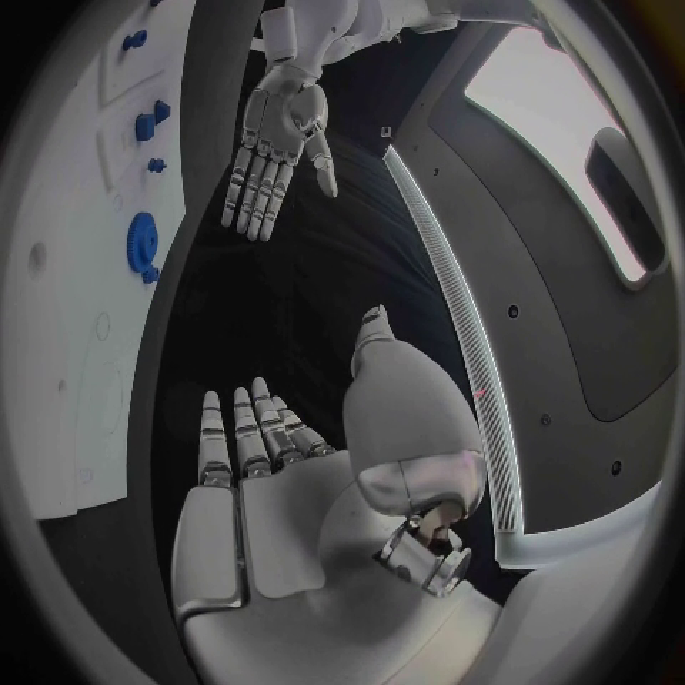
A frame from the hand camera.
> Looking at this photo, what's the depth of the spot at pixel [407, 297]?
Roughly 120 cm.
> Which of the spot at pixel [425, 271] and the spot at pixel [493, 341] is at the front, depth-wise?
The spot at pixel [493, 341], I think.
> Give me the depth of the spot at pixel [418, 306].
About 123 cm from the camera.
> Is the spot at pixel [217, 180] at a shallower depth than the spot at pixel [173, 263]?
Nope.
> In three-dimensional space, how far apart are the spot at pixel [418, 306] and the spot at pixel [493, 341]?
55 cm
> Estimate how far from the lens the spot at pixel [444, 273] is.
I'd estimate 144 cm.
